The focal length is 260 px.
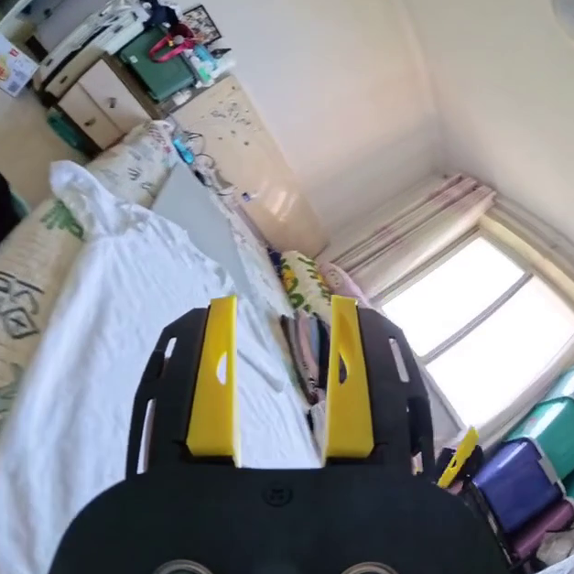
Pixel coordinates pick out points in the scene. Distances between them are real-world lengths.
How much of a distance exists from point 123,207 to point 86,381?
438 millimetres

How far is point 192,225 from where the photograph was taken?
32.90 inches

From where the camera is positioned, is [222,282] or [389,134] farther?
[389,134]

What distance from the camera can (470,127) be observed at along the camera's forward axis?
221.8 centimetres

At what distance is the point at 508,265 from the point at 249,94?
3.277 m

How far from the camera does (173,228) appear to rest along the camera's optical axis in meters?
0.605

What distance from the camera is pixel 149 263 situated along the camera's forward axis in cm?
44.4

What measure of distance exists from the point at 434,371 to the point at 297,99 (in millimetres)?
2899

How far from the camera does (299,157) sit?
2.485 metres

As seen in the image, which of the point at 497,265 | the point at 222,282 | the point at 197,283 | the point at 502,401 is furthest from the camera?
the point at 497,265

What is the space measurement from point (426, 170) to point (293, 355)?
3411 mm

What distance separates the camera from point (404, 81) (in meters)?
2.183

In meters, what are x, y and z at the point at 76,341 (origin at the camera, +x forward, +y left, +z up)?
(0.212, 0.222, -0.057)

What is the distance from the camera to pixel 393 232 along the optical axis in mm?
2841

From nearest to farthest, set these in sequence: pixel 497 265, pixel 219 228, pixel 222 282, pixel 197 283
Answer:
pixel 197 283 → pixel 222 282 → pixel 219 228 → pixel 497 265

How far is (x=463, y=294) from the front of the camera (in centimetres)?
242.4

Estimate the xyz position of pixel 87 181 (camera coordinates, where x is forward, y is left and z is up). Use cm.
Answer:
(36.7, 37.0, 19.8)

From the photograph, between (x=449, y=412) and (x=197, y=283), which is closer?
(x=197, y=283)

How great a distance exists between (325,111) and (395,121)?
37.26 inches

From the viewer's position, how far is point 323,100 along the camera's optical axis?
84.69 inches

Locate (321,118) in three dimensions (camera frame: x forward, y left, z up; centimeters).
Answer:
(227.3, -35.5, 170.8)

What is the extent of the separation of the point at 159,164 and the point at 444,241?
9.461 ft

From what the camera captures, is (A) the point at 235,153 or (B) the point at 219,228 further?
(A) the point at 235,153
